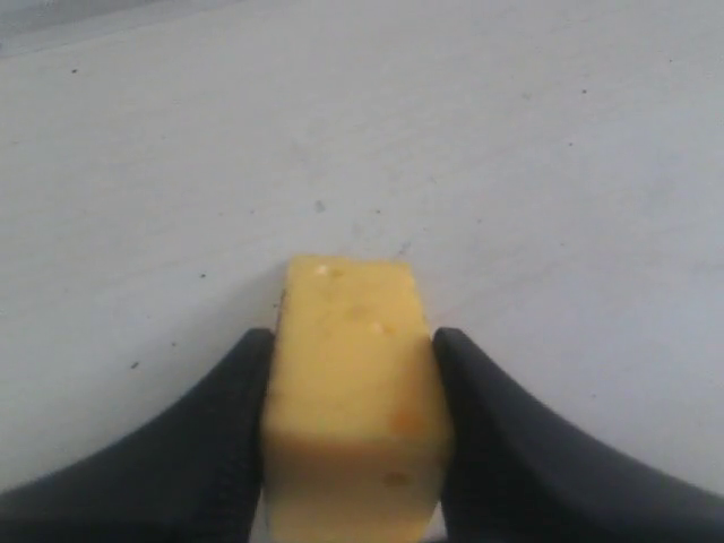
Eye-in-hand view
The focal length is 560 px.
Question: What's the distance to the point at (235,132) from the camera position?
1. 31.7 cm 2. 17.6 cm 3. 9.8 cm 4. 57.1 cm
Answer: 2.

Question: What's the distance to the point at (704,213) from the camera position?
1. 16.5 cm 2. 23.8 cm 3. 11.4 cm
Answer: 1.

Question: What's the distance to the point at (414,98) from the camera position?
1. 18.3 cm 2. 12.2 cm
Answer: 1.

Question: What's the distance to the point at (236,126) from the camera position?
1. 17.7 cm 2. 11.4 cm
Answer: 1.

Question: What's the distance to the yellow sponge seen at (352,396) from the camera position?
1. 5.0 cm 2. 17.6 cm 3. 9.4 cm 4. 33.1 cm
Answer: 3.

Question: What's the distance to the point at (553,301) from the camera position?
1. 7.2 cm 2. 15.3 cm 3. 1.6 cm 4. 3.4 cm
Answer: 2.

